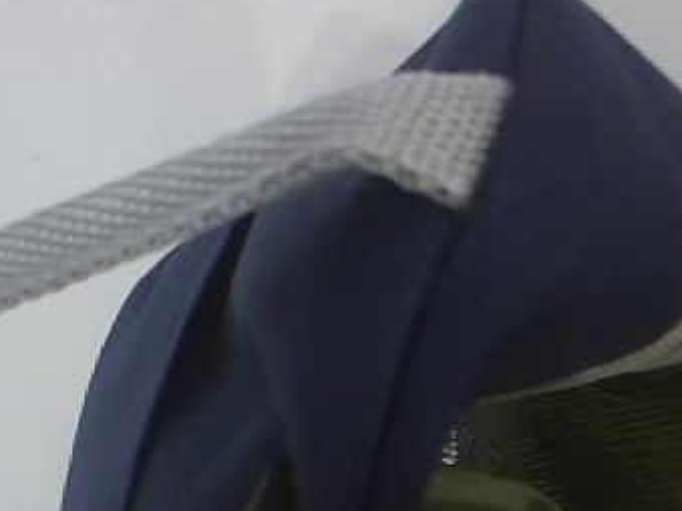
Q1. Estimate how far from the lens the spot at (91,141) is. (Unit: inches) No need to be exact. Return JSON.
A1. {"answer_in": 16}

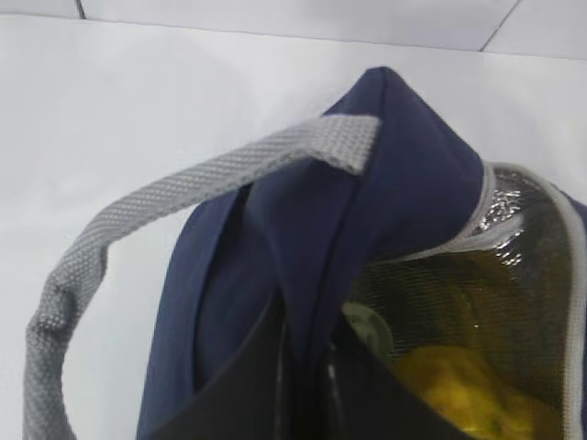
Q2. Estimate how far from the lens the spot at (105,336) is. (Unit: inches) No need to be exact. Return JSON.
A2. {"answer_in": 12}

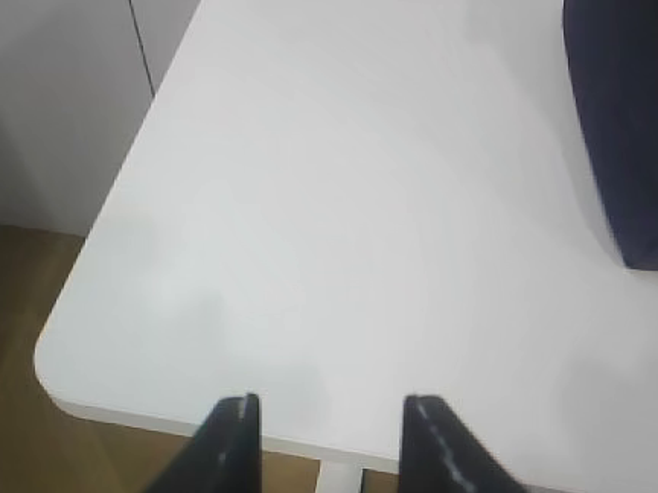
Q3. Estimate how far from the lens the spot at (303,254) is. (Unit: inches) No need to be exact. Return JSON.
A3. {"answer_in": 15}

